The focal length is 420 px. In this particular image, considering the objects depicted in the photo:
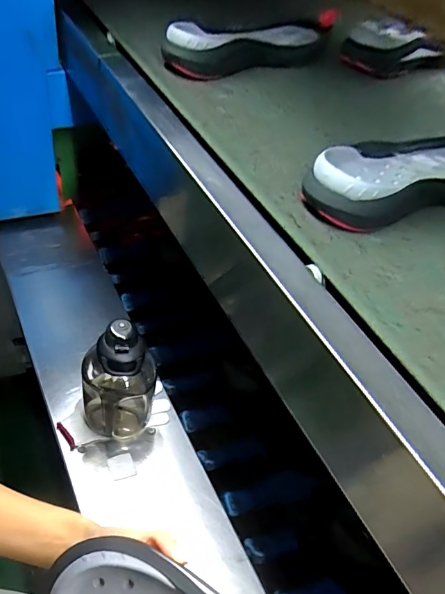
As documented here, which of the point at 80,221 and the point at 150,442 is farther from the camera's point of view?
the point at 80,221

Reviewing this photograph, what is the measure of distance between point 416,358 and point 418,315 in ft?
0.170

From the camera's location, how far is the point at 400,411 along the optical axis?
337mm

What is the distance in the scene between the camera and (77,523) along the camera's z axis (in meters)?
0.291

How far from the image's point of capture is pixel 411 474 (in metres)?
0.588

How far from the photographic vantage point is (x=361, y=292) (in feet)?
1.404

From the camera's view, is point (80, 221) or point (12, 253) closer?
point (12, 253)

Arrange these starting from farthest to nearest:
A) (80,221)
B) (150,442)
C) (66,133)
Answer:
(80,221) → (66,133) → (150,442)

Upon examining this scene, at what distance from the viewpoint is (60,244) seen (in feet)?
2.714

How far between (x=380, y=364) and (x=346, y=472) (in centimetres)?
31.8

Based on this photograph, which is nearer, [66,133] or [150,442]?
[150,442]

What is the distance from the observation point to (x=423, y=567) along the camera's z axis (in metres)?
0.557

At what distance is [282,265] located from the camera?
16.94 inches

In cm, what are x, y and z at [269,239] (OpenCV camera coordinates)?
(3.5, -4.1, 44.5)

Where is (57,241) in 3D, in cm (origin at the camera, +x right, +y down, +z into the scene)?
(-32.7, -9.7, 83.0)

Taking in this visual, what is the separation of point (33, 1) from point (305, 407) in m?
0.580

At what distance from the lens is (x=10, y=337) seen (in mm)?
959

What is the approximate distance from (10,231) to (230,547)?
2.236 feet

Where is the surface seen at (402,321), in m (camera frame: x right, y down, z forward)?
(0.147, 0.033, 0.413)

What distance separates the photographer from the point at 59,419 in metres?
0.630

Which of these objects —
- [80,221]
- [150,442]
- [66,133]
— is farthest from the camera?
[80,221]

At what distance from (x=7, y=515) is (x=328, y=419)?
48.4 centimetres

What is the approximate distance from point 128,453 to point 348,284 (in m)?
0.405
